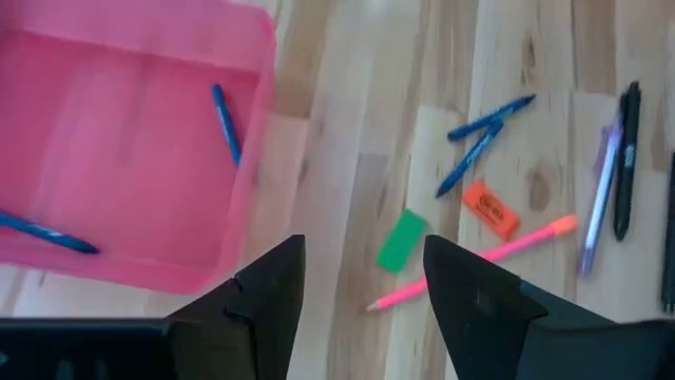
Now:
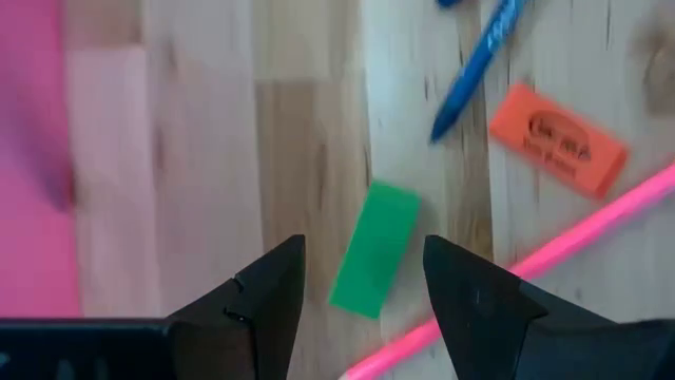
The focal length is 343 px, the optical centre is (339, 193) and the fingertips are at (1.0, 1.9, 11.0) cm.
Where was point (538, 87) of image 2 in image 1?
[486, 184]
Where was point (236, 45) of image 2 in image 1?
[354, 132]
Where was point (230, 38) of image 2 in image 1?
[351, 128]
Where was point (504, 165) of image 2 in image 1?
[466, 214]
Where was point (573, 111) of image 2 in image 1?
[499, 198]
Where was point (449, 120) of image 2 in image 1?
[445, 189]
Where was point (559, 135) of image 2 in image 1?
[492, 207]
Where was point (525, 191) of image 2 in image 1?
[474, 229]
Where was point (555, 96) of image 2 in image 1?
[492, 190]
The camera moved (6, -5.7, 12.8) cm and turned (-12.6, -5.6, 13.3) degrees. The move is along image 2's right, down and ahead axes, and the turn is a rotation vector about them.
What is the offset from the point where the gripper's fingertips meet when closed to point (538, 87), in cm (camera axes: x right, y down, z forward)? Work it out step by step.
Match in image 1: (486, 184)
Lens distortion: small, but the point shifts too little to triangulate reliably
Depth ≈ 12.5 cm
Right of the camera = (x − centre x) × depth ÷ focal length = (538 − 339) × 12.5 ÷ 343 = 7.3 cm
Down from the camera = (y − centre y) × depth ÷ focal length = (87 − 193) × 12.5 ÷ 343 = -3.9 cm
From the fingertips = (right, down, depth) − fingertips = (7.3, -3.9, 12.5) − (1.0, 1.9, 11.0) = (6.3, -5.8, 1.5) cm
Between the fingers? no
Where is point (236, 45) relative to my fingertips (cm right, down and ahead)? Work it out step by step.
Match in image 1: (354, 132)
Lens distortion: small
Corrected for the turn = (354, 132) rotated by (12.6, 5.6, -13.3) degrees = (365, 43)
Parallax in x = 365 − 236 = 129 px
Pixels from centre = 365 − 339 = 26 px
Depth = (focal length × move right − pixels from centre × move ahead) ÷ parallax = (343 × 6 − 26 × 12.8) ÷ 129 = (2058 − 332.8) ÷ 129 = 1725.2 ÷ 129 = 13.4 cm
Right of the camera = (x − centre x) × depth ÷ focal length = (236 − 339) × 13.4 ÷ 343 = -4.0 cm
Down from the camera = (y − centre y) × depth ÷ focal length = (45 − 193) × 13.4 ÷ 343 = -5.8 cm
From the fingertips = (right, down, depth) − fingertips = (-4.0, -5.8, 13.4) − (1.0, 1.9, 11.0) = (-5.0, -7.7, 2.4) cm
Between the fingers? no
